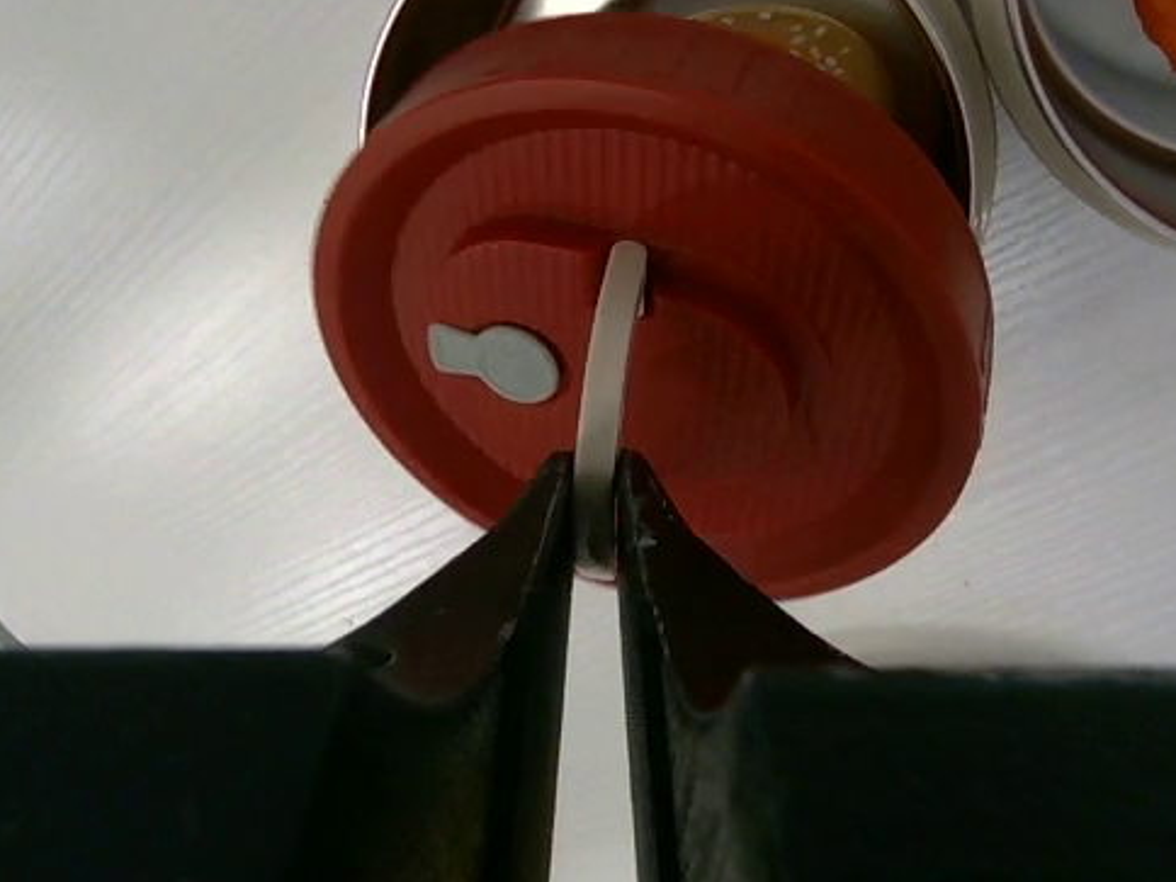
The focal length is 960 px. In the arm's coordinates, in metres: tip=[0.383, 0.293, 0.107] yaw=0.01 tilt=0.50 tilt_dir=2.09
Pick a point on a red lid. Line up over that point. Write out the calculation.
Red lid: at (805, 382)
Going straight down, the gripper lands at: (689, 266)
Offset right in the image ~ 0.031 m
Offset up in the image ~ 0.015 m (measured in the arm's xy plane; from this camera angle, the point appears below the landing spot)
Image right, in the arm's axes = (cos(yaw), sin(yaw)) = (cos(0.01), sin(0.01)) = (1.000, 0.010)
Image up, in the arm's axes = (-sin(yaw), cos(yaw)) = (-0.010, 1.000)
Move = offset right * image right + offset up * image up = 0.031 * (1.000, 0.010) + 0.015 * (-0.010, 1.000) = (0.031, 0.015) m
New position = tip + move = (0.383, 0.293) + (0.031, 0.015) = (0.414, 0.308) m
Distance to move = sqrt(0.031**2 + 0.015**2) = 0.034 m
Lined up already (within 0.02 m)? 0.034 >= 0.02, so no
